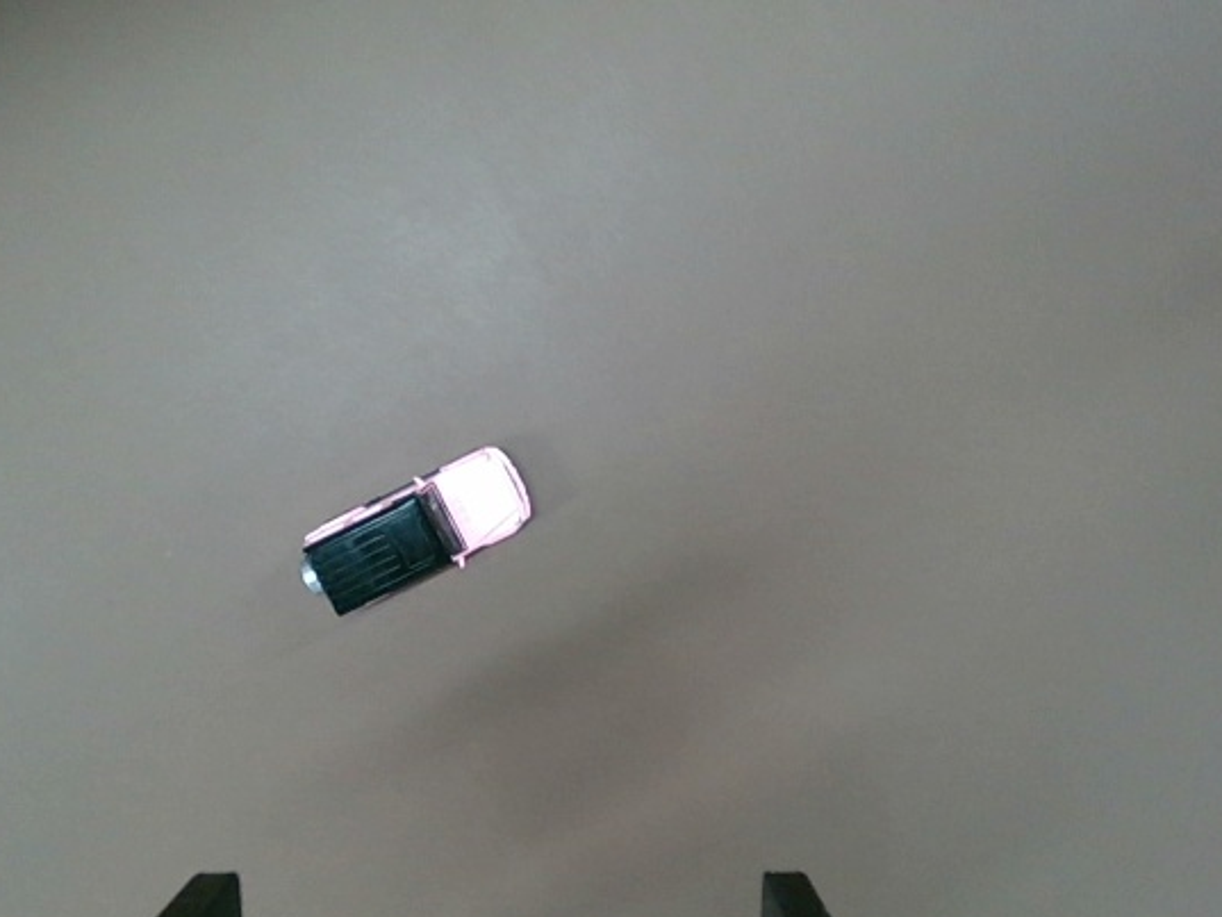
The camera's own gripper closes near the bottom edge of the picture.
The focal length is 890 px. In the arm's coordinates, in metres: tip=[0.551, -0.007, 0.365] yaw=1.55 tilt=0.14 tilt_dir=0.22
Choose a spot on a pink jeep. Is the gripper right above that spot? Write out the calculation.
Pink jeep: at (415, 535)
Going straight down, the gripper lands at: (521, 529)
Offset right in the image ≈ -0.057 m
Offset up in the image ≈ 0.004 m
Image right, in the arm's axes = (cos(yaw), sin(yaw)) = (cos(1.55), sin(1.55)) = (0.021, 1.000)
Image up, in the arm's axes = (-sin(yaw), cos(yaw)) = (-1.000, 0.021)
Move = offset right × image right + offset up × image up = -0.057 × (0.021, 1.000) + 0.004 × (-1.000, 0.021) = (-0.005, -0.057) m
New position = tip + move = (0.551, -0.007) + (-0.005, -0.057) = (0.546, -0.064) m
Length of the move = √((-0.005)² + (-0.057)²) = 0.057 m
Lined up (within 0.02 m)? 0.057 ≥ 0.02, so no
